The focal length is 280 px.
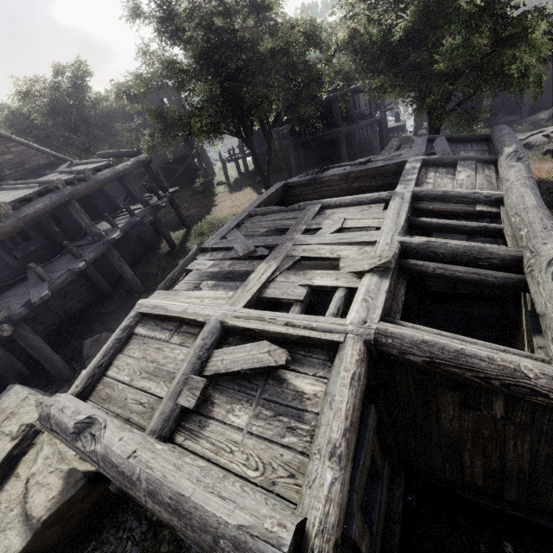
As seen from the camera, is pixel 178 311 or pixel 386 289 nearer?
pixel 386 289

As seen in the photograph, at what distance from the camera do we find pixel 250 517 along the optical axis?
7.56ft

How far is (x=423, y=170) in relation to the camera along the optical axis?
7555 millimetres

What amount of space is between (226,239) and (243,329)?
146 inches

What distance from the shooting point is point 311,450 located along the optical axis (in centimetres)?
282

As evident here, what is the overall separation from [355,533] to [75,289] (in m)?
13.9

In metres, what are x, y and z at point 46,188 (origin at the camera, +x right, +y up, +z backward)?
(-8.48, 3.23, -10.18)

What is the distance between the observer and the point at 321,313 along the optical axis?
852 cm

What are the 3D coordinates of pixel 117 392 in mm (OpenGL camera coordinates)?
(-2588, -1886, -4488)

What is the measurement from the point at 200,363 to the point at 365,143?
27463mm

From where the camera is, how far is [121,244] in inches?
614

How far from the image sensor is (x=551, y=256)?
3654 millimetres

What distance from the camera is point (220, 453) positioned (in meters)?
3.21

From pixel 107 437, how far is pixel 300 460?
7.97 ft

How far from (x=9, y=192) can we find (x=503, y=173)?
15.2 m

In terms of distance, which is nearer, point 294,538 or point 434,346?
point 294,538

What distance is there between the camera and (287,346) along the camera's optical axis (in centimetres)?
387

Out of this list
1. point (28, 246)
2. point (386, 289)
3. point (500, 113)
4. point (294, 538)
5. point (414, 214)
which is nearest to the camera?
point (294, 538)

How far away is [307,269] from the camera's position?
522 centimetres

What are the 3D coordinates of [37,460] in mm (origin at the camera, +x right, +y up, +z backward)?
(-4233, -3268, -4898)

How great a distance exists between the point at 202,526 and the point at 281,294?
3.08m

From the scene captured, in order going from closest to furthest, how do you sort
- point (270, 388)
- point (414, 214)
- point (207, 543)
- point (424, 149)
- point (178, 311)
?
point (207, 543), point (270, 388), point (178, 311), point (414, 214), point (424, 149)

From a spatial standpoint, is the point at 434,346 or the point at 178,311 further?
the point at 178,311
